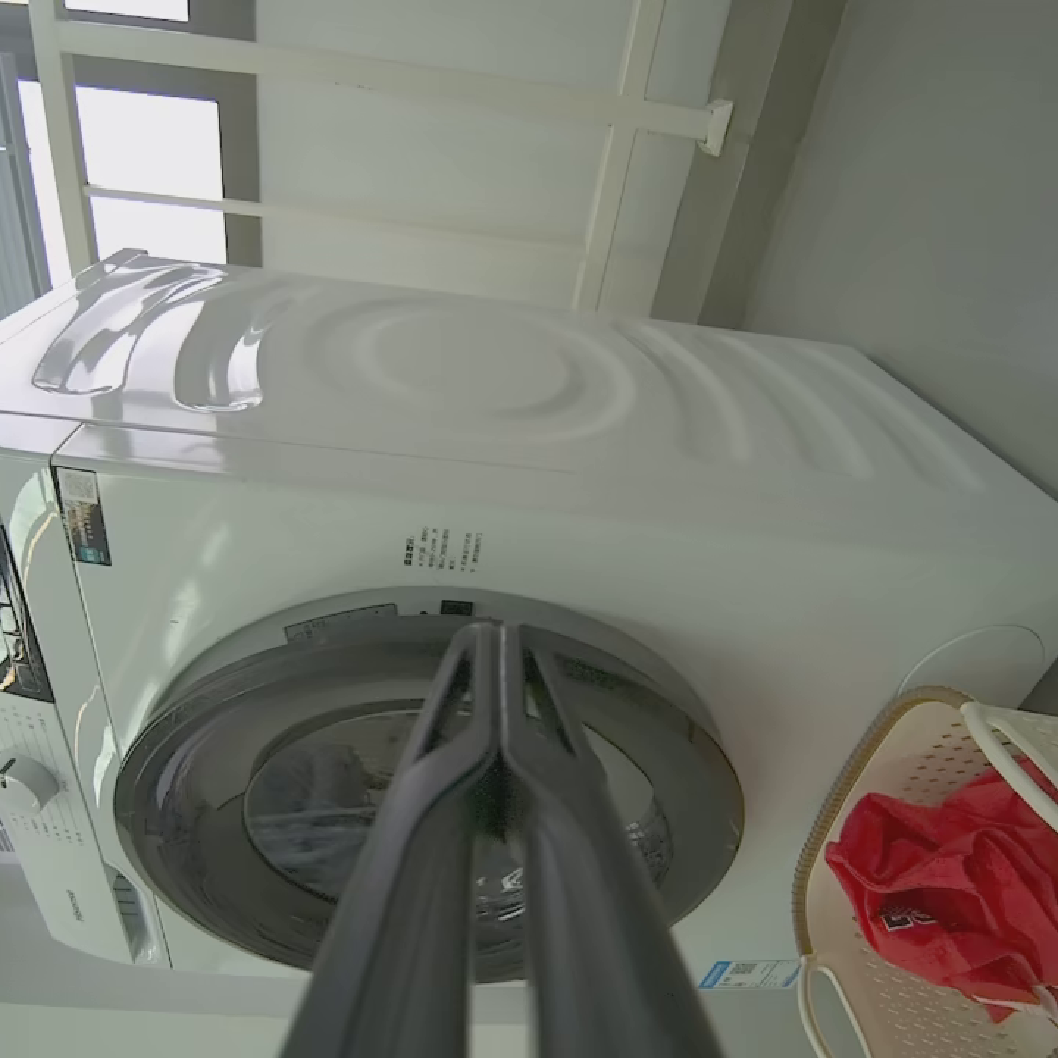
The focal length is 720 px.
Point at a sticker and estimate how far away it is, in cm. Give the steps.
Pixel: (81, 509)
Edges: (73, 469), (92, 563)
Size in pixels = √((92 − 73)² + (563 − 469)²) = 96 px
True size ≈ 6.3 cm
Depth = focal length × true size ÷ size in pixels = 720 × 6.3 ÷ 96 = 47.2 cm
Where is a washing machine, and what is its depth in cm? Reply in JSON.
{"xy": [244, 472], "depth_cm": 45.0}
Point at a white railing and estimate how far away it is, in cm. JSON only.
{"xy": [68, 38], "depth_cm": 105.6}
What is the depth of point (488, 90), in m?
1.158
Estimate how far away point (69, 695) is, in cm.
54.3
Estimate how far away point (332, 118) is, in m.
1.261
